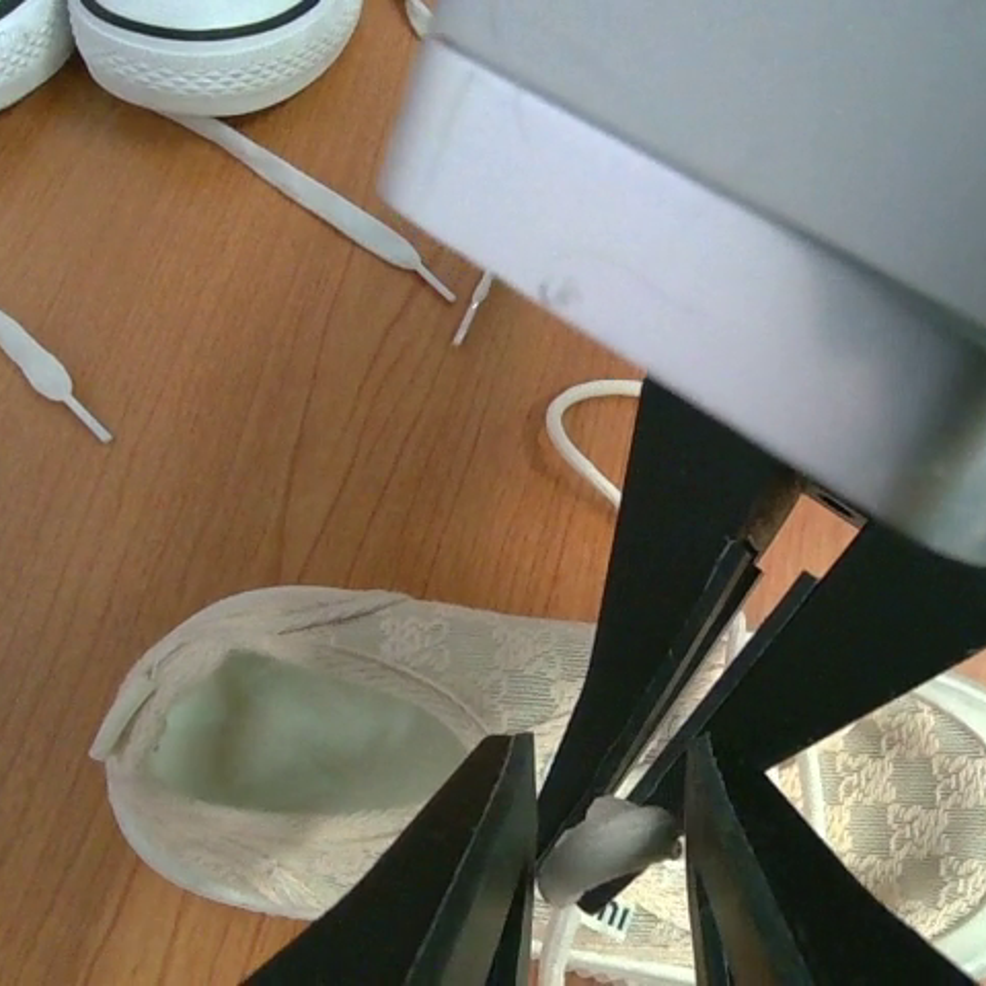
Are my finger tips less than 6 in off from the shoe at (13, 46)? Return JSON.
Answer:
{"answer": false}
